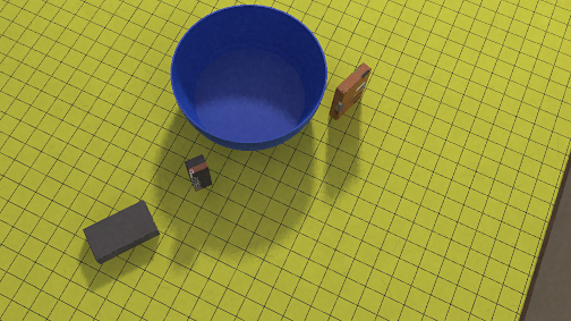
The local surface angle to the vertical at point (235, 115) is 90°.
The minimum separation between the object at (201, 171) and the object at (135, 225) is 2 inches.
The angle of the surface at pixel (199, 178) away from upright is 0°.
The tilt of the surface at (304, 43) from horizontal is 78°.
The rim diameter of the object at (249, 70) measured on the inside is 7 inches.
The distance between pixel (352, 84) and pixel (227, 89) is 6 inches.
